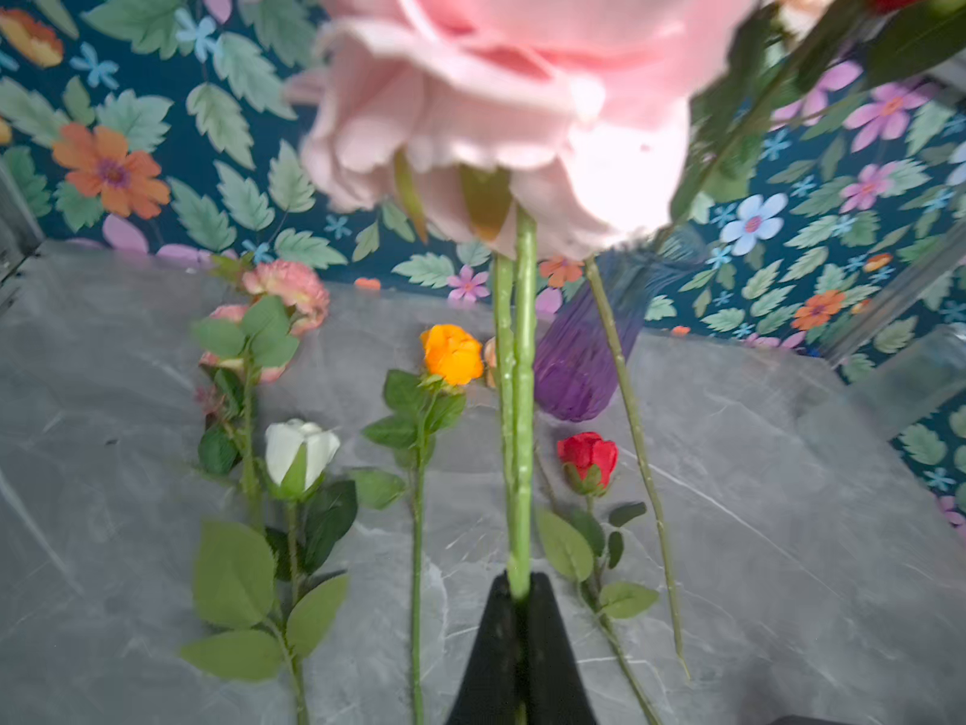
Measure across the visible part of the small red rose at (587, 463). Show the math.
Real size: about 5.4 cm
Opposite edges: (563, 463), (616, 463)
Size in pixels = 616 - 563 = 53 px
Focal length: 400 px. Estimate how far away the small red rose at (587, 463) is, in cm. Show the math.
Distance from the camera = focal length * real size / size in pixels = 400 * 5.4 / 53 = 40.8 cm
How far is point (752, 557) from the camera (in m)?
0.44
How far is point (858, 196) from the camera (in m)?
0.56
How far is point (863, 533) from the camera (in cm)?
51.5
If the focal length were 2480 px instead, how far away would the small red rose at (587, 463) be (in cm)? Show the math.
Distance from the camera = focal length * real size / size in pixels = 2480 * 5.4 / 53 = 252.7 cm
